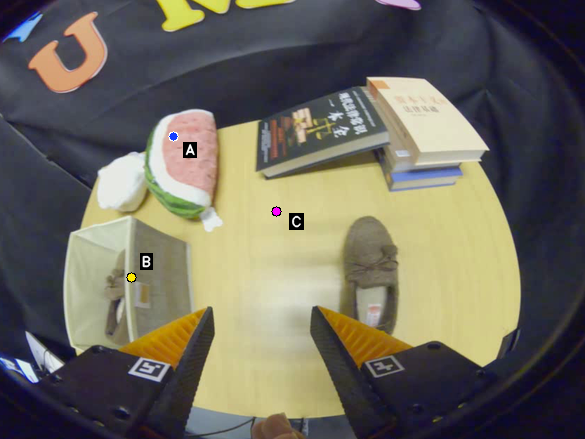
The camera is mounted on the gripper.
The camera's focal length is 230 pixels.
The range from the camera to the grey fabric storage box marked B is 9.4 in.
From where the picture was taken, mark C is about 16.8 in away.
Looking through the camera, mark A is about 15.1 in away.
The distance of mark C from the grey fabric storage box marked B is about 11.2 in.
